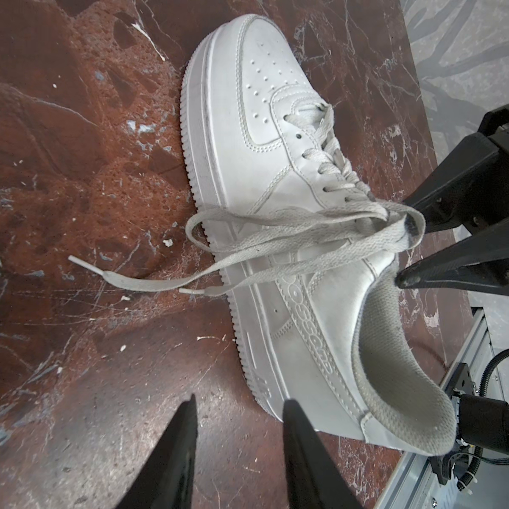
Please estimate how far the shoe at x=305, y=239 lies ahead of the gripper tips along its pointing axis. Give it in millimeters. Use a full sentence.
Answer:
The forward distance from the fingertips along the gripper's pointing direction to the shoe at x=305, y=239 is 85 mm.
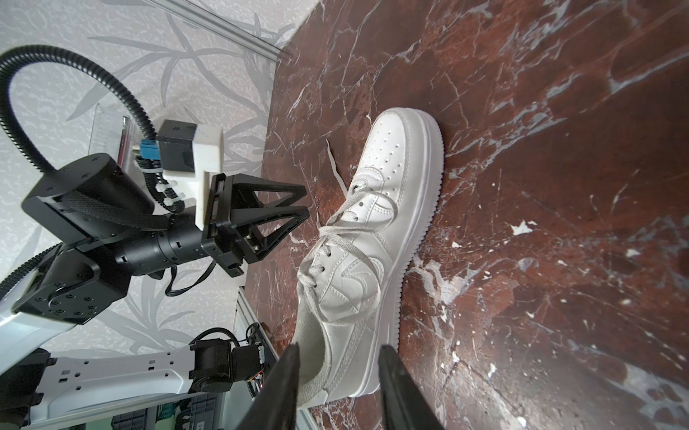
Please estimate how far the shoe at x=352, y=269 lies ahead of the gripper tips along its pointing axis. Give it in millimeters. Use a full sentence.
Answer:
The forward distance from the fingertips along the gripper's pointing direction to the shoe at x=352, y=269 is 106 mm.
